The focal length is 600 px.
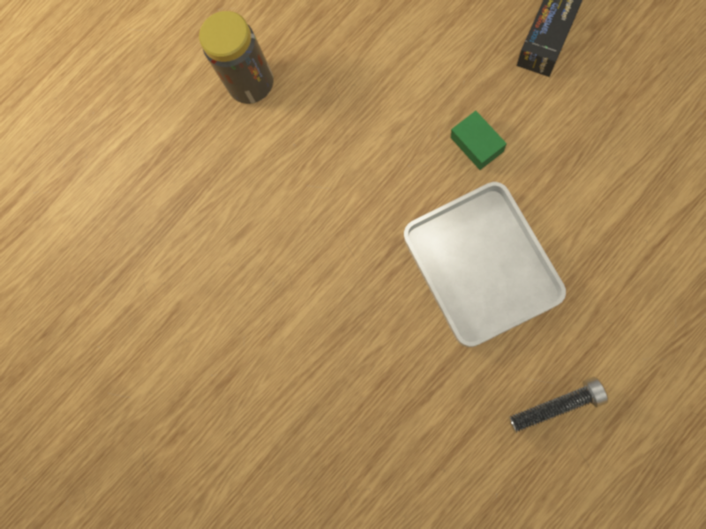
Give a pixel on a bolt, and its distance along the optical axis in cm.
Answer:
(561, 405), 65.0 cm

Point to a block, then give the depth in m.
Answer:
[477, 140], 0.719 m

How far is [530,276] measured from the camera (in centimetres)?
70.1

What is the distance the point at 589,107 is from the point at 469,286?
269 millimetres

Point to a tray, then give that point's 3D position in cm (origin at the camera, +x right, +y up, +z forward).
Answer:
(484,264), at (15.4, -0.1, 71.0)

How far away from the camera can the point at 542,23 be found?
73.0cm

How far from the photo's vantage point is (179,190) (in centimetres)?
77.8

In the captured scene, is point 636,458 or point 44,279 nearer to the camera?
point 636,458

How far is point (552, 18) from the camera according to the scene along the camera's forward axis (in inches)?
28.72

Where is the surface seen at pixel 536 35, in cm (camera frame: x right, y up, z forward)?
(22.1, 27.6, 72.7)

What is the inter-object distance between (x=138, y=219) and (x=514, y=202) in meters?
0.469

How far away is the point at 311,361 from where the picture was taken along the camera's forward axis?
2.335 feet

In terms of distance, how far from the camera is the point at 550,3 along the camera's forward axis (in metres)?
0.734

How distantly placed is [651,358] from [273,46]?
1.994 feet

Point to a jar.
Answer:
[236,56]

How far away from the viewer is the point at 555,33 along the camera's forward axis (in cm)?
72.5

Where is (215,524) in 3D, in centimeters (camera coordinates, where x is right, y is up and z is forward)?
(-15.6, -29.5, 68.5)

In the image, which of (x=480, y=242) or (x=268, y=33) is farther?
(x=268, y=33)

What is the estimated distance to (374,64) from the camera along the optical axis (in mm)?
785

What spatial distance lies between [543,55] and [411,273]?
0.999 ft
